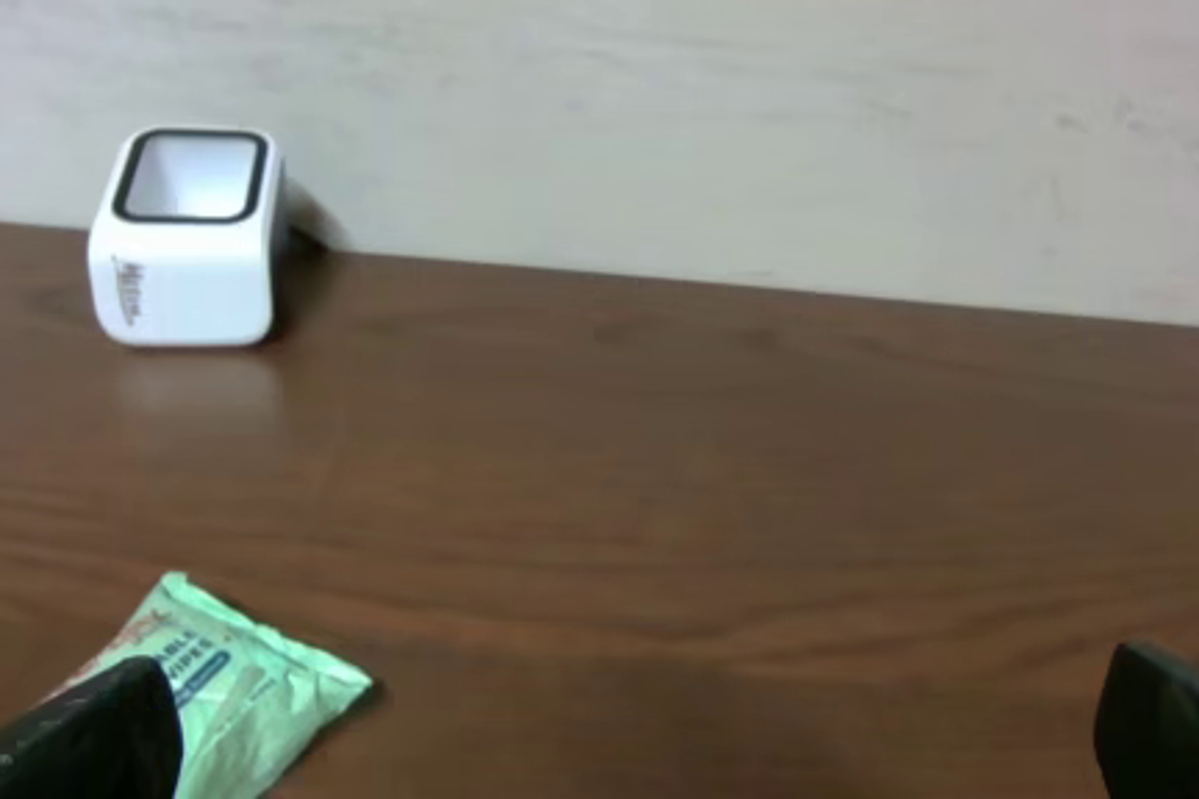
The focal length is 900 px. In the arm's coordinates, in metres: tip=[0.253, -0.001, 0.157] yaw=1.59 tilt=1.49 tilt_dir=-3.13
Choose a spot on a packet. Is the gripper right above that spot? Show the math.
Packet: at (259, 686)
Going straight down, the gripper lands: below the picture
Offset right in the picture ≈ -0.100 m
Offset up in the picture ≈ 0.120 m
Picture right, in the arm's axes = (cos(yaw), sin(yaw)) = (cos(1.59), sin(1.59)) = (-0.019, 1.000)
Picture up, in the arm's axes = (-sin(yaw), cos(yaw)) = (-1.000, -0.019)
Move = offset right * picture right + offset up * picture up = -0.100 * (-0.019, 1.000) + 0.120 * (-1.000, -0.019) = (-0.118, -0.102) m
New position = tip + move = (0.253, -0.001) + (-0.118, -0.102) = (0.135, -0.103) m
Length of the move = sqrt((-0.118)^2 + (-0.102)^2) = 0.156 m
Lined up (within 0.02 m)? 0.156 >= 0.02, so no
